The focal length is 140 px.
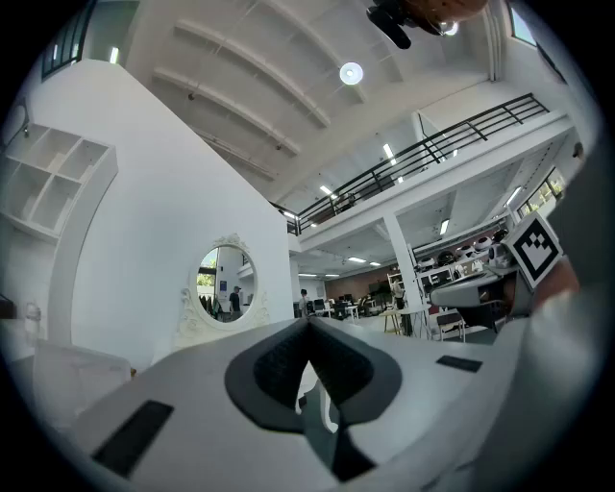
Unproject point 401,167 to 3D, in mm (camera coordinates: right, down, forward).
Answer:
(2330, -1833, 2939)

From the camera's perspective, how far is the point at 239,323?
0.886 meters

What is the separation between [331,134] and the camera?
4241 mm

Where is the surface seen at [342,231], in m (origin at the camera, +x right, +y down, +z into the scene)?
(0.841, -0.262, 3.252)

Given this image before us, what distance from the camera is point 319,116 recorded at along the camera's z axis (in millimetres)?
3830

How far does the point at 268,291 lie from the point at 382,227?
3.379m

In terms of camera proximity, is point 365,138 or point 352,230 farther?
point 365,138

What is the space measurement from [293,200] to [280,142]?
2.255m

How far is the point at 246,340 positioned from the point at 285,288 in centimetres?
135.0

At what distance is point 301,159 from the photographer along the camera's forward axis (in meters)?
5.001

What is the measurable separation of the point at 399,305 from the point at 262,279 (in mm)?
6545

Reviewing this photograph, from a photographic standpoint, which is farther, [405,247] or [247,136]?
[247,136]

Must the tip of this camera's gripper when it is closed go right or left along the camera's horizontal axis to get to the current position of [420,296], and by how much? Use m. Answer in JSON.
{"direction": "right", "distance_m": 1.869}

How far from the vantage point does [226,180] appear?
123.3 cm

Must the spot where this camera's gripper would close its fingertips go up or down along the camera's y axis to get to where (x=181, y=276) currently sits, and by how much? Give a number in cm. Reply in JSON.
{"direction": "down", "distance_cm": 15.8}

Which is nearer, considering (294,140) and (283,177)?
(294,140)

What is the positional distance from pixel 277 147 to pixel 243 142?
1188mm

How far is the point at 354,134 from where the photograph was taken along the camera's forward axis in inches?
146.57

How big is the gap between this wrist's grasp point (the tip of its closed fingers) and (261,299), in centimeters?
110.6

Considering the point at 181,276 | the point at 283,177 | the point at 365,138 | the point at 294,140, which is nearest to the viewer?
the point at 181,276

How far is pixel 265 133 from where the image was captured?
4.062 m

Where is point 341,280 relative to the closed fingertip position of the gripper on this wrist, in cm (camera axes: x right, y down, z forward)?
(160.2, 164.5, 619.2)

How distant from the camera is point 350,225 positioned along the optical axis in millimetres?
3123

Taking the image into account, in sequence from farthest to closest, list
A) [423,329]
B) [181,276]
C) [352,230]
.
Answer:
[352,230] > [423,329] > [181,276]

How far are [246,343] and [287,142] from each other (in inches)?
224.89

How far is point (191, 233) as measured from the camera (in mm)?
858

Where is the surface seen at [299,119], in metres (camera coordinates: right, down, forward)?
(-0.215, -4.088, 3.961)
